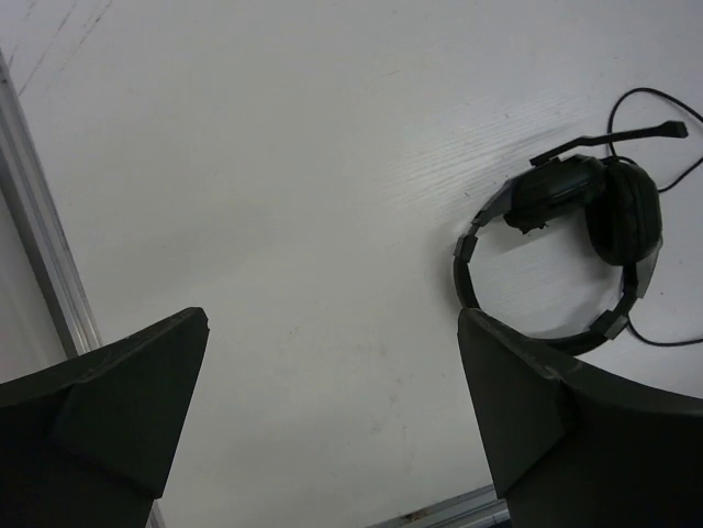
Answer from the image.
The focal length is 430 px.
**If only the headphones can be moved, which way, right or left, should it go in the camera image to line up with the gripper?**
Left

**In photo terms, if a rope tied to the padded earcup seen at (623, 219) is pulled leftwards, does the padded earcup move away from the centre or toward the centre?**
Toward the centre

